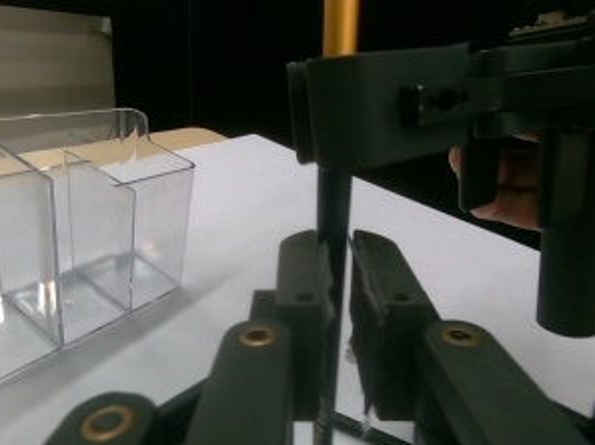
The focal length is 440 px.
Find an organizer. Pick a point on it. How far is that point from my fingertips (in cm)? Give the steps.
Where the fingertips would meet: pixel (330, 269), depth ~ 11.4 cm
Organizer: pixel (31, 205), depth ~ 17.2 cm
Ahead = object depth - fingertip depth = 17.2 - 11.4 = 5.8 cm
Right of the fingertips ~ -11.4 cm
Down from the fingertips ~ -2.2 cm
Total distance = sqrt(ahead**2 + right**2 + down**2) = sqrt(5.8**2 + (-11.4)**2 + (-2.2)**2) = 13.0 cm
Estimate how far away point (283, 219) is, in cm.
39.8
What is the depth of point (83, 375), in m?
0.21
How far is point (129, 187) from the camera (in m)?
0.21
